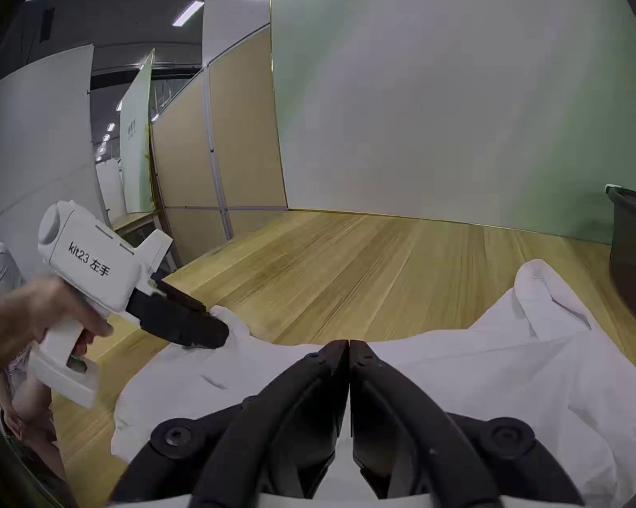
Question: Out of point <305, 342> and point <402, 289>, which is closer in? Answer in a sentence.
Answer: That would be point <305, 342>.

Question: Say the depth of point <149, 177>. Answer in a sentence.
Answer: The depth is 1431 millimetres.

Question: Estimate how far from the lens point <309, 386> is. Answer in a sentence.
Answer: It's about 71 millimetres away.

Question: Find the depth of point <198, 130>. Answer in a sentence.
Answer: I'd estimate 879 millimetres.

Question: I'd like to know the distance between point <149, 177> and point <198, 130>. Tell me briefly.
Answer: Just about 951 millimetres.

Question: Find the distance between point <406, 304> and the camera. Tell me briefly.
Answer: Approximately 271 millimetres.

Question: Find the depth of point <340, 198>. Tell me briefly.
Answer: 628 millimetres from the camera.

